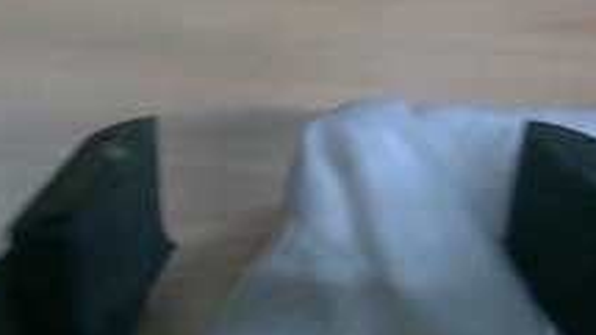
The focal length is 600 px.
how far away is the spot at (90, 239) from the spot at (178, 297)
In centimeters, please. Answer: 4 centimeters.
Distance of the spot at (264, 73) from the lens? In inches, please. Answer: 6 inches.
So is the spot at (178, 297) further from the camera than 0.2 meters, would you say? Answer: No.
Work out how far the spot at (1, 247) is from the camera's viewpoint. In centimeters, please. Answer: 12 centimeters.
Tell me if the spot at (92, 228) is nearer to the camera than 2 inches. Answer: No.
